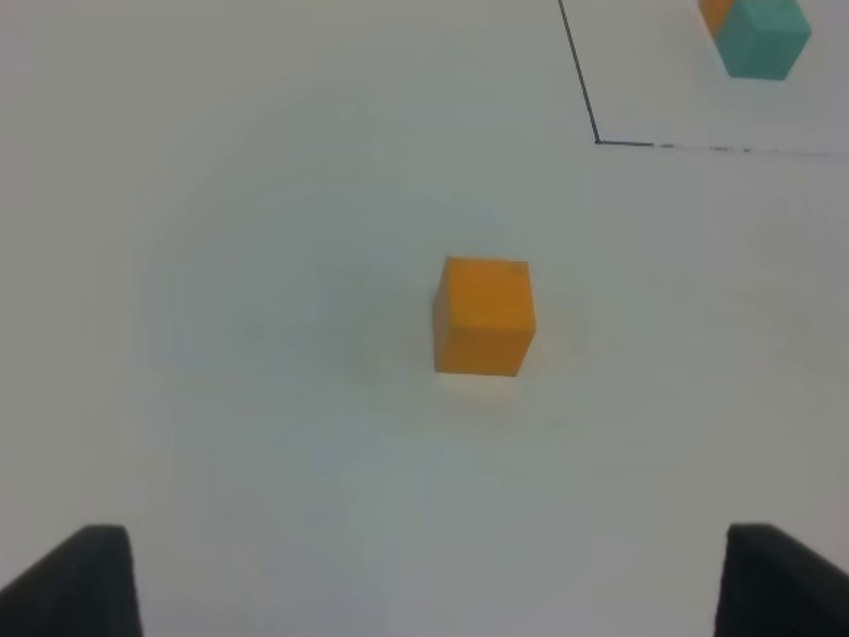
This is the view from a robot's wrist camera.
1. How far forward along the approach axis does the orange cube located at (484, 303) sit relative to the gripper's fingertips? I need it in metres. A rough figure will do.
0.27 m
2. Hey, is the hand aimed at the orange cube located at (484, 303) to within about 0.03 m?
No
